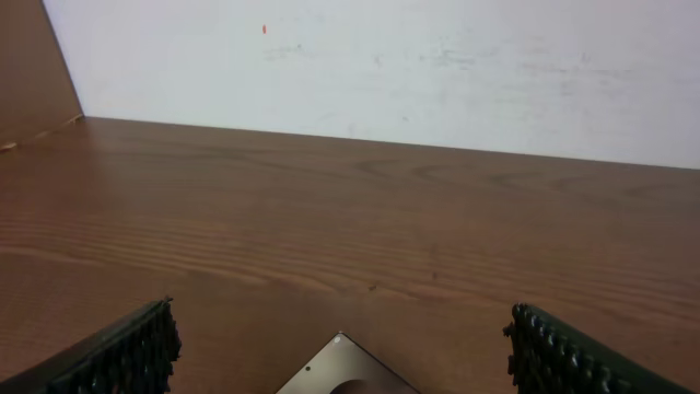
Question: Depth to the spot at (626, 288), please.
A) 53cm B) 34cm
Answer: B

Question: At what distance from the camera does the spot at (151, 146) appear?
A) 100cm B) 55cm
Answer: B

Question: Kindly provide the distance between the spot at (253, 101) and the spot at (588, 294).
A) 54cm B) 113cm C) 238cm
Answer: A

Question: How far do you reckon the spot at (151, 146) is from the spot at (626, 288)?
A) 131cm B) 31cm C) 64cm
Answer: C

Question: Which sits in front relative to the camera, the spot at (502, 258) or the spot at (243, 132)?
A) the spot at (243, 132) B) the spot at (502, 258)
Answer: B

